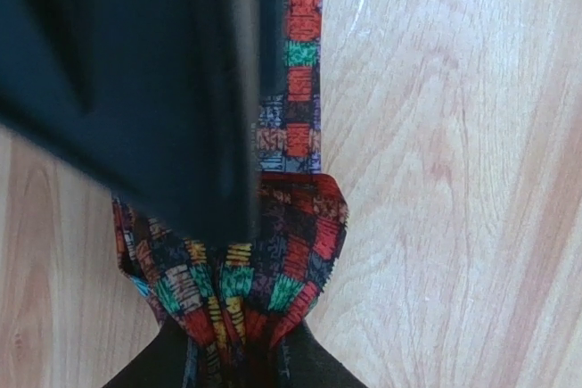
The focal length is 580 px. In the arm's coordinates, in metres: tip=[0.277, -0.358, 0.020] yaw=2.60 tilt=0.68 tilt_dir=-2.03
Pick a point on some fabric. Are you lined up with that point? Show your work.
Fabric: pixel (239, 290)
Where the gripper would land if it went straight down: (245, 289)
Offset right in the picture ≈ 0.002 m
Offset up in the picture ≈ 0.015 m
Picture right, in the arm's axes = (cos(yaw), sin(yaw)) = (cos(2.60), sin(2.60)) = (-0.857, 0.516)
Picture up, in the arm's axes = (-sin(yaw), cos(yaw)) = (-0.516, -0.857)
Move = offset right × picture right + offset up × picture up = 0.002 × (-0.857, 0.516) + 0.015 × (-0.516, -0.857) = (-0.009, -0.012) m
Target = tip + move = (0.277, -0.358) + (-0.009, -0.012) = (0.268, -0.370) m
Length of the move = √((-0.009)² + (-0.012)²) = 0.015 m
Lined up (within 0.02 m)? 0.015 < 0.02, so yes
